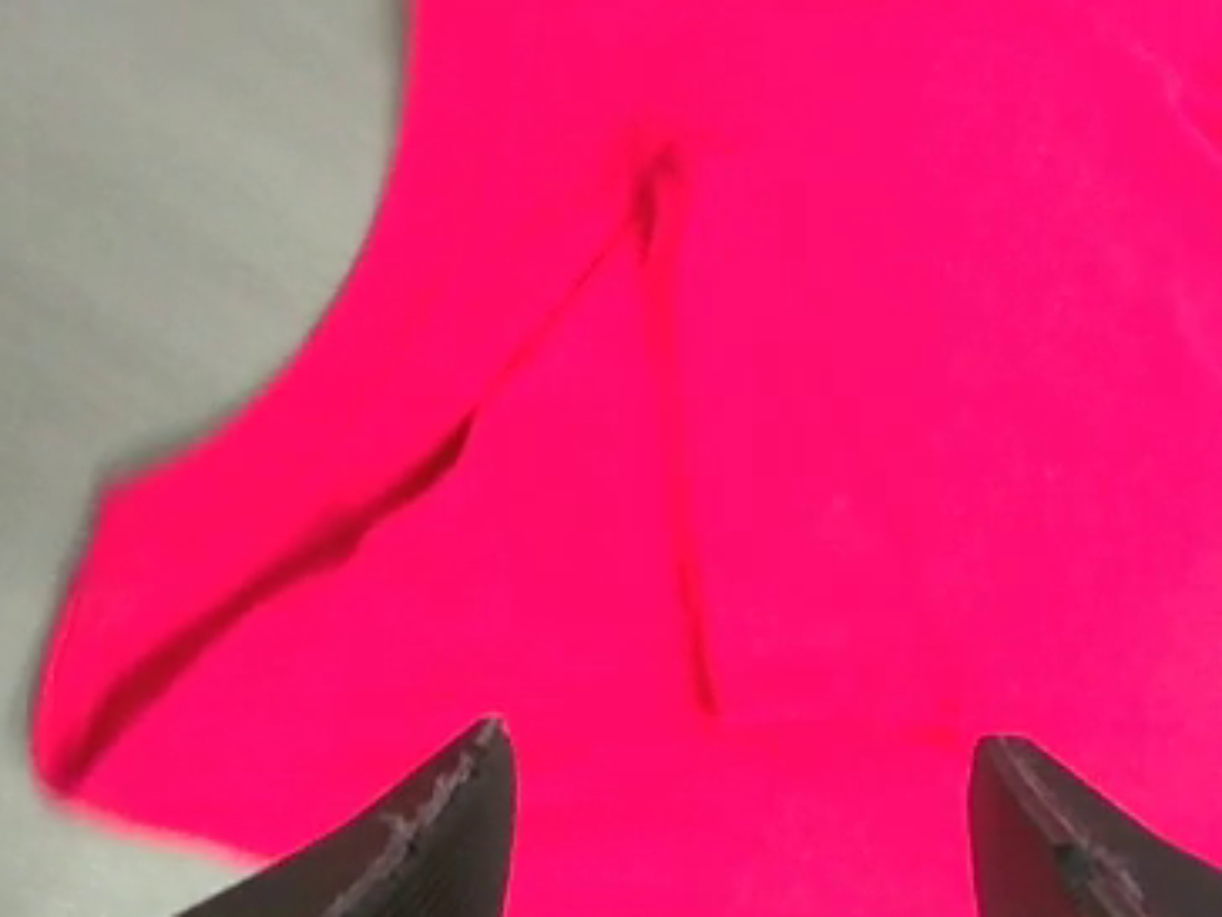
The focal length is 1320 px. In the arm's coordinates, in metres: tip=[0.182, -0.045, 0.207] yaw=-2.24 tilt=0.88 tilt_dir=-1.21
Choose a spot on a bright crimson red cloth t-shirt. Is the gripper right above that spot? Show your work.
Bright crimson red cloth t-shirt: at (851, 367)
Going straight down, the gripper lands at: (329, 559)
Offset right in the image ≈ 0.148 m
Offset up in the image ≈ 0.046 m
Image right, in the arm's axes = (cos(yaw), sin(yaw)) = (cos(-2.24), sin(-2.24)) = (-0.620, -0.784)
Image up, in the arm's axes = (-sin(yaw), cos(yaw)) = (0.784, -0.620)
Move = offset right × image right + offset up × image up = 0.148 × (-0.620, -0.784) + 0.046 × (0.784, -0.620) = (-0.056, -0.145) m
Goal = tip + move = (0.182, -0.045) + (-0.056, -0.145) = (0.126, -0.190) m
Length of the move = √((-0.056)² + (-0.145)²) = 0.155 m
Lined up (within 0.02 m)? 0.155 ≥ 0.02, so no
